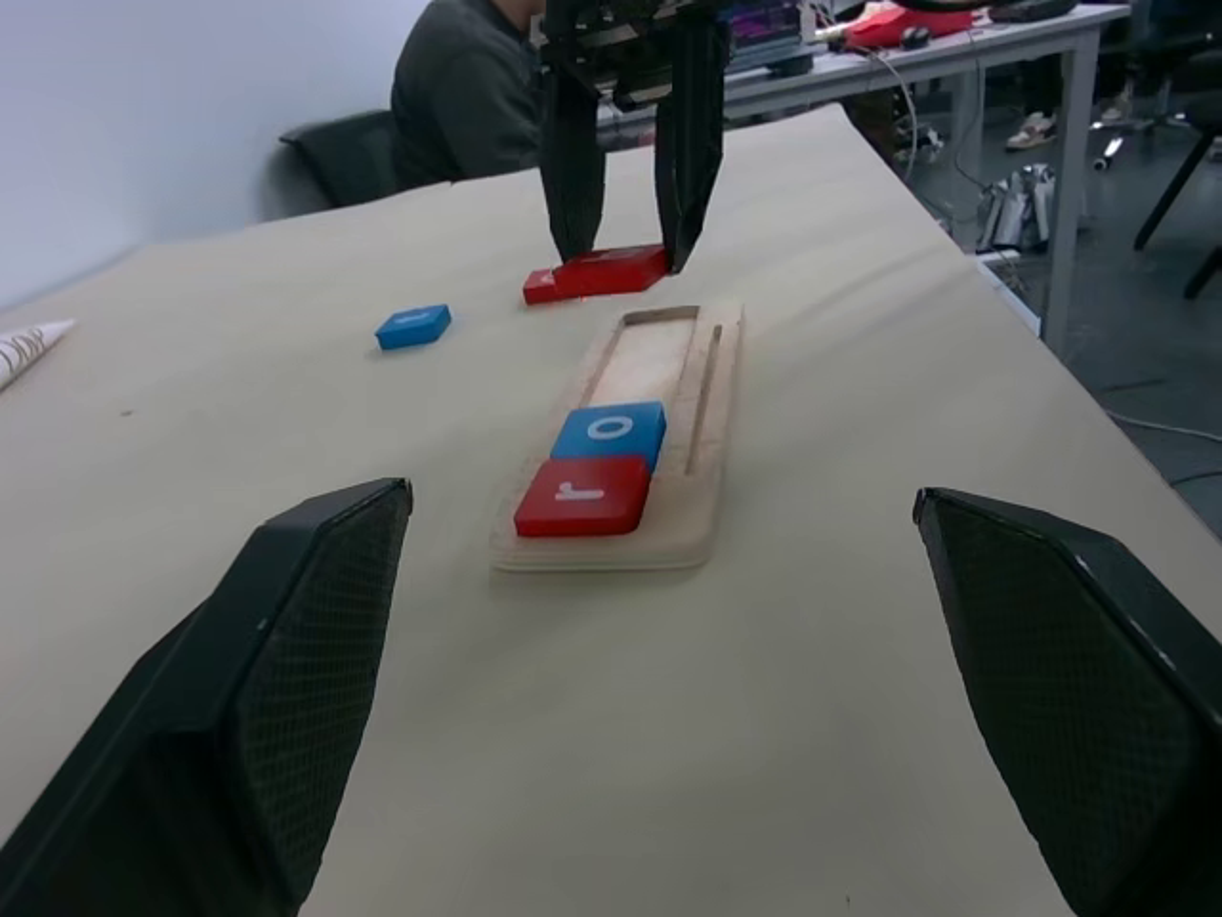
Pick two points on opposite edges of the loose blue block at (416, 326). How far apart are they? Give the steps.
Real size: about 3.9 cm
Edges: (375, 335), (452, 320)
Size in pixels = sqrt((452 - 375)^2 + (335 - 320)^2) = 78 px
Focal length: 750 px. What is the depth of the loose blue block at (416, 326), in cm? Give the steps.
Depth = focal length * real size / size in pixels = 750 * 3.9 / 78 = 37.5 cm
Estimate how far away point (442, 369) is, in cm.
33.7
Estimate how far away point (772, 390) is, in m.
0.26
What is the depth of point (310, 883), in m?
0.07
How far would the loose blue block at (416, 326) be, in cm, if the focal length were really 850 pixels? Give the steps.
Depth = focal length * real size / size in pixels = 850 * 3.9 / 78 = 42.5 cm
